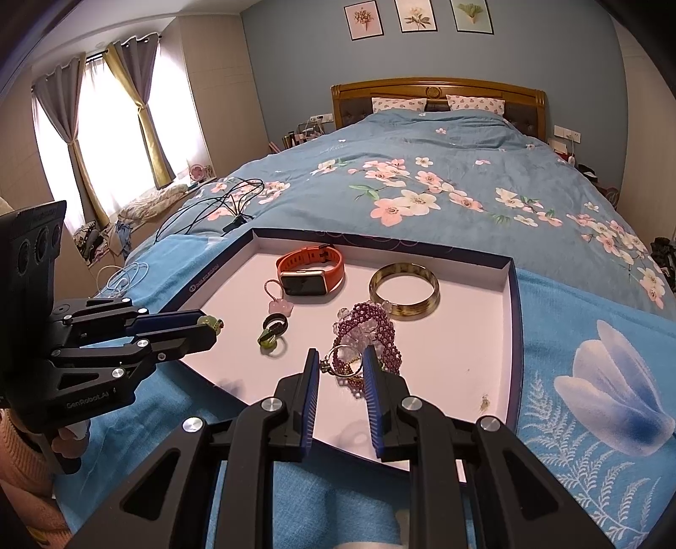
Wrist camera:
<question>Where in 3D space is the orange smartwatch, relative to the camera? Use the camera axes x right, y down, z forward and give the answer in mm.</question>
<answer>-38, -11, 232</answer>
